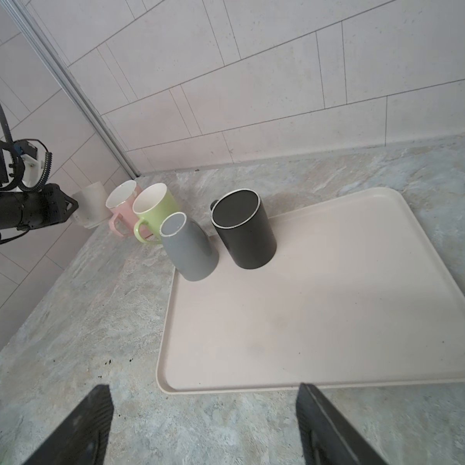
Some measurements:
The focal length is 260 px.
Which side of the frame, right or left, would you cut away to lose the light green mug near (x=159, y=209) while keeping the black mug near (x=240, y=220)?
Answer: left
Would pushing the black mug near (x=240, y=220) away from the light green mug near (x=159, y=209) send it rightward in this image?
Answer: yes
